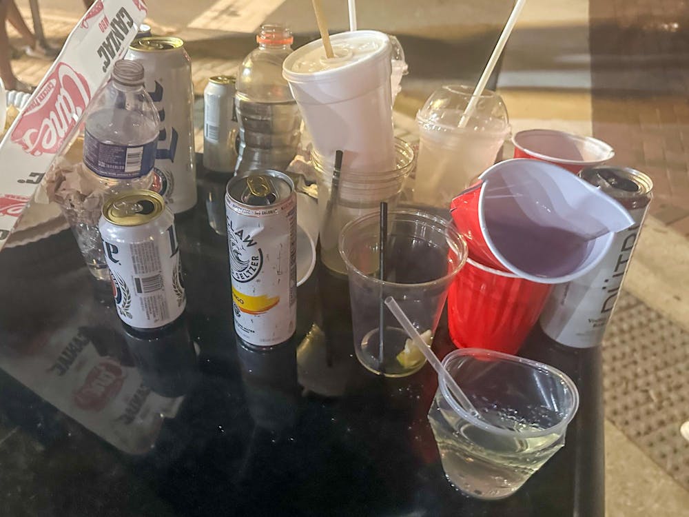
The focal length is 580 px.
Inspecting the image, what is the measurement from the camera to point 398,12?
2285mm

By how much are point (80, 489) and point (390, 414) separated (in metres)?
0.29

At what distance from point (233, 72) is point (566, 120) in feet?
4.57

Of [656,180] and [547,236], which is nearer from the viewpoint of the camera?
[547,236]

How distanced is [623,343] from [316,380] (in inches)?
43.4

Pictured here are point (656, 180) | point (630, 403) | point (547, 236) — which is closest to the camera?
point (547, 236)

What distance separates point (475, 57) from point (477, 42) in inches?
2.9

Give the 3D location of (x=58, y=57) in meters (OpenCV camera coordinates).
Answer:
(-0.27, -0.19, 0.56)

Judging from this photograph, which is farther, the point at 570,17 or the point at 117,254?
the point at 570,17

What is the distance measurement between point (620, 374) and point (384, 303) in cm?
101

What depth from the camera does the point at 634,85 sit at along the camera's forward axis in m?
2.77

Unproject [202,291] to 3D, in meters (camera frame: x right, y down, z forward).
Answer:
(-0.18, 0.04, 0.72)

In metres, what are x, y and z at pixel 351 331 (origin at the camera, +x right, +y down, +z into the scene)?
(0.01, 0.08, 0.67)

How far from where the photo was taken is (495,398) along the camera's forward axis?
55 cm

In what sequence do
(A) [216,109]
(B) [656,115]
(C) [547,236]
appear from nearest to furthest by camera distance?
(C) [547,236]
(A) [216,109]
(B) [656,115]

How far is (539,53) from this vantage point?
2.99 metres

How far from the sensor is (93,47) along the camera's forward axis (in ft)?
1.85

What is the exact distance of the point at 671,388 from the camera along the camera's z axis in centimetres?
134

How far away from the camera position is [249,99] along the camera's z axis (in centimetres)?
78

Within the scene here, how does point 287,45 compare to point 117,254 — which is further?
point 287,45

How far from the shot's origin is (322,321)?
68 centimetres

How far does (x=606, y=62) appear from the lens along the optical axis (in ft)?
9.68

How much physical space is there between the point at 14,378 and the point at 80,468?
0.15 meters
